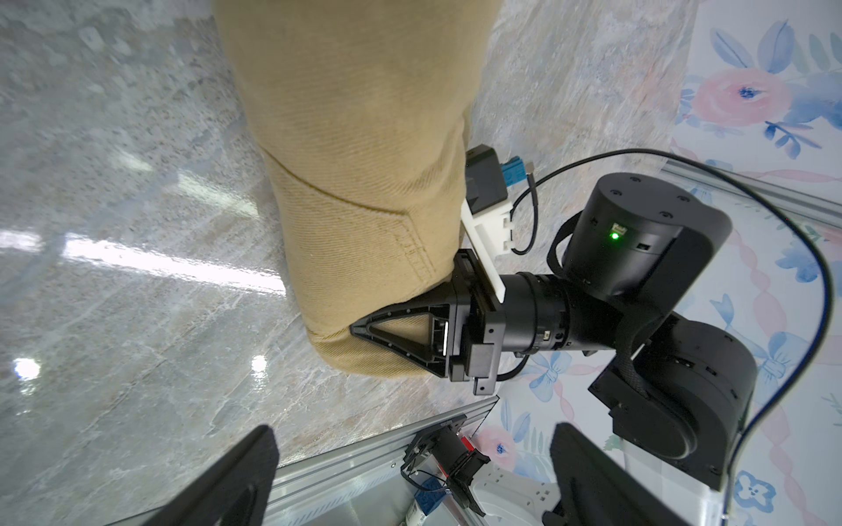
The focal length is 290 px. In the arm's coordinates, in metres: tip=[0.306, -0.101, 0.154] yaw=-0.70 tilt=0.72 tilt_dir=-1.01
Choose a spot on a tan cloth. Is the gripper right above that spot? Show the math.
Tan cloth: pixel (358, 77)
Where the gripper would land: (284, 262)
Offset right in the image: about 0.022 m
Offset up in the image: about 0.087 m
Image right, in the arm's axes = (cos(yaw), sin(yaw)) = (cos(-0.70), sin(-0.70)) = (0.765, -0.644)
Image up, in the arm's axes = (-sin(yaw), cos(yaw)) = (0.644, 0.765)
Move = offset right * image right + offset up * image up = 0.022 * (0.765, -0.644) + 0.087 * (0.644, 0.765) = (0.073, 0.052) m
Goal = tip + move = (0.306, -0.101) + (0.073, 0.052) = (0.379, -0.049) m
Length of the move = sqrt(0.073^2 + 0.052^2) = 0.090 m
Lined up (within 0.02 m)? 0.090 >= 0.02, so no
